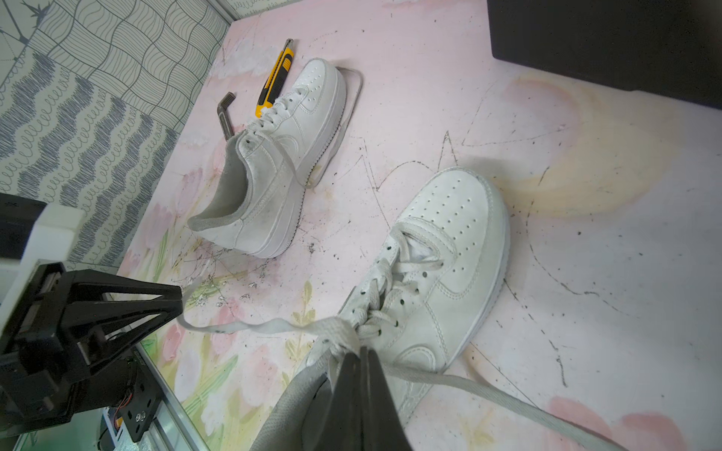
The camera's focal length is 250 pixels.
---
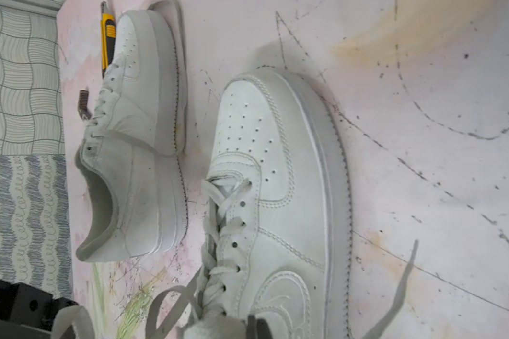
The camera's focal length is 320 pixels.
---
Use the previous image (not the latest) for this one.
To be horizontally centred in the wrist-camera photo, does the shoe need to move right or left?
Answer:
right
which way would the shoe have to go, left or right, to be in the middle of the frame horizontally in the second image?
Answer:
right
